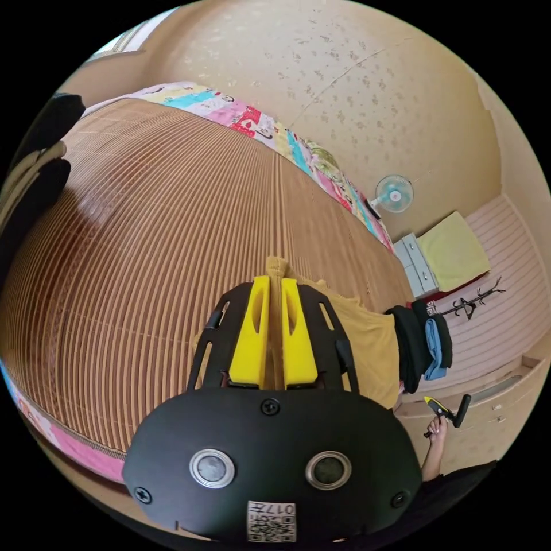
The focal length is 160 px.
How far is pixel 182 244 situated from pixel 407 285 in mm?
1628

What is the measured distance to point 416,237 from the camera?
222.6 centimetres

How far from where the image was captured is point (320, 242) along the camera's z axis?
1.654ft

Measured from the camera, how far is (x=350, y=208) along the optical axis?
100.1 cm

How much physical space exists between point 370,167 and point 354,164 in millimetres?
197

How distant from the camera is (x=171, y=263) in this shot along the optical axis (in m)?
0.21

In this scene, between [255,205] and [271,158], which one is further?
[271,158]

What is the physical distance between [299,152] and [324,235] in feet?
2.74

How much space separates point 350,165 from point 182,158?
5.875ft

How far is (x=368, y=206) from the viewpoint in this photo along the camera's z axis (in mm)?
1507

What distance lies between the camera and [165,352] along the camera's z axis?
0.522 feet

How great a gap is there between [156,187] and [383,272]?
1.07m

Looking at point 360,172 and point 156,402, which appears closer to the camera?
point 156,402

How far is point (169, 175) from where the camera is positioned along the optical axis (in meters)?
0.25

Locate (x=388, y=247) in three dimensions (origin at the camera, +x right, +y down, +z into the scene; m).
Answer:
(1.012, -0.315, 1.269)

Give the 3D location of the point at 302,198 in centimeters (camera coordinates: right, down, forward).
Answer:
(9.2, -31.6, 56.4)

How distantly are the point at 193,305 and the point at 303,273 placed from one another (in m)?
0.26

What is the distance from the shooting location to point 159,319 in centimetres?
17.0

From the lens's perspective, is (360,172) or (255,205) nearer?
(255,205)

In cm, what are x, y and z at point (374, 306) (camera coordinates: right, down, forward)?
(39.1, 9.9, 58.7)

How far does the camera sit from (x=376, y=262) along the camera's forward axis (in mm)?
827

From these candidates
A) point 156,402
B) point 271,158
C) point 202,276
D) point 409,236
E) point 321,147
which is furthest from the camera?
point 409,236

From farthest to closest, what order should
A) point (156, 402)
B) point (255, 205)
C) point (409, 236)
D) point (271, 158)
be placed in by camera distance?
point (409, 236) → point (271, 158) → point (255, 205) → point (156, 402)
